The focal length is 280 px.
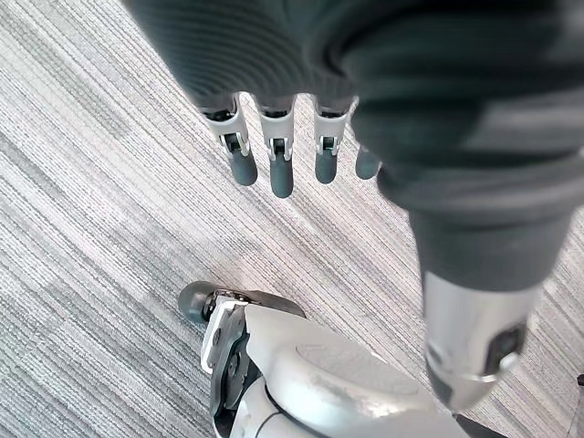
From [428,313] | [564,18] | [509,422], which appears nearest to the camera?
[564,18]

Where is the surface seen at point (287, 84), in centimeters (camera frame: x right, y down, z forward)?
(-0.3, -4.0, 7.8)

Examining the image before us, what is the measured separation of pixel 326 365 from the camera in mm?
94

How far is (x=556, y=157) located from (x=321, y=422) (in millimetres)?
83

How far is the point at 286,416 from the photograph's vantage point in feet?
0.284

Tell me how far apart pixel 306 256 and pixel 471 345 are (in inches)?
15.48

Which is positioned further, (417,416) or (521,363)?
(521,363)

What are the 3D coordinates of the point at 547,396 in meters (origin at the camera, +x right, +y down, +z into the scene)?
(0.485, 0.336, 0.531)

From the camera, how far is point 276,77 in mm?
75

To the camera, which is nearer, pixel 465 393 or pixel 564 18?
pixel 564 18

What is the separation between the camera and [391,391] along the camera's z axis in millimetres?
83

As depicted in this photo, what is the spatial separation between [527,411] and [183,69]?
0.751 meters

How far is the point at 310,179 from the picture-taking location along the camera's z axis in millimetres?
479

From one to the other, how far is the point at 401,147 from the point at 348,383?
72mm

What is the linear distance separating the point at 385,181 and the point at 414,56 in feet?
0.081

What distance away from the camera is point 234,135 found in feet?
0.468

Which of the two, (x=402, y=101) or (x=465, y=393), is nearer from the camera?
(x=402, y=101)

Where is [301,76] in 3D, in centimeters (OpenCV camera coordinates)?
(0.0, -4.0, 7.3)

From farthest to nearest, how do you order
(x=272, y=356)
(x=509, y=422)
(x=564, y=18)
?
1. (x=509, y=422)
2. (x=272, y=356)
3. (x=564, y=18)

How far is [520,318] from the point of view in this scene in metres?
0.058

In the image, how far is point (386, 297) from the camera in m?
0.478

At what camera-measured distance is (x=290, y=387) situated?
0.293 feet

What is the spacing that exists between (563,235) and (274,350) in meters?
0.097
